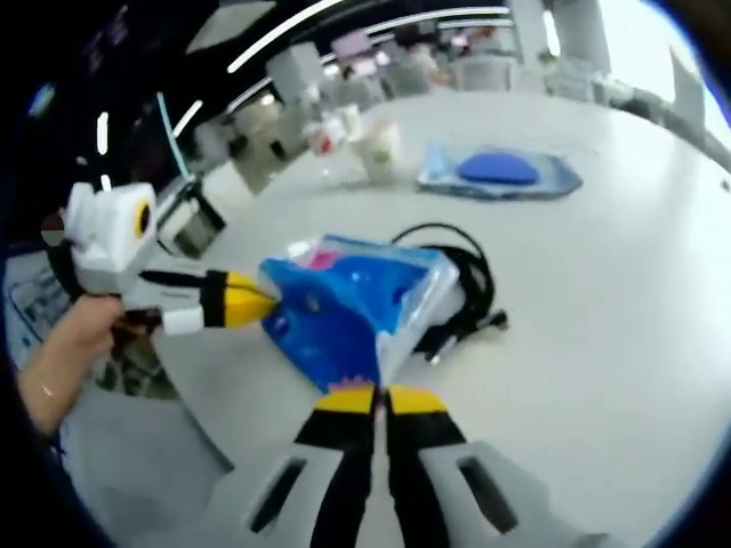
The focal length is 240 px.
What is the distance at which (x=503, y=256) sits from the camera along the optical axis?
197 mm

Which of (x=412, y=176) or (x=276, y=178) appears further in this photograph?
(x=276, y=178)

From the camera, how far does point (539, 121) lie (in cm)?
37.8

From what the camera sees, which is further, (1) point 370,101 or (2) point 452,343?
(1) point 370,101

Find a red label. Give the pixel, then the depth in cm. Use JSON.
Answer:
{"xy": [326, 143], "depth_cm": 32.0}

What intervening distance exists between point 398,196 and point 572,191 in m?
0.23

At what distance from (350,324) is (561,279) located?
0.17m

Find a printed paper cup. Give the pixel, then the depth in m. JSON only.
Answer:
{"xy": [380, 146], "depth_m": 0.293}

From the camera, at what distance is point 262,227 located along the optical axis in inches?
15.28

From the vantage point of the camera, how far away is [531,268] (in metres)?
0.18

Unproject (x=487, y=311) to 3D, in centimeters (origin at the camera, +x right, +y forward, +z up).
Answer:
(8.0, 16.2, -2.3)

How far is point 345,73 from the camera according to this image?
7.030 ft

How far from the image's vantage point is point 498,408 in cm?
12.4

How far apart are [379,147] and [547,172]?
0.749 feet

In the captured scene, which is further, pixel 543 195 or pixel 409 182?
pixel 409 182

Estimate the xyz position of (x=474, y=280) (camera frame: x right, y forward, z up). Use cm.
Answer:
(7.8, 18.1, -0.1)

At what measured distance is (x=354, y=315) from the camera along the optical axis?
13.2 cm

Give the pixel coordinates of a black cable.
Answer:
(468, 285)

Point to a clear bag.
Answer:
(499,171)

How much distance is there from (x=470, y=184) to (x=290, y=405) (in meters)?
0.30

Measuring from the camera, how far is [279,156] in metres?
4.11
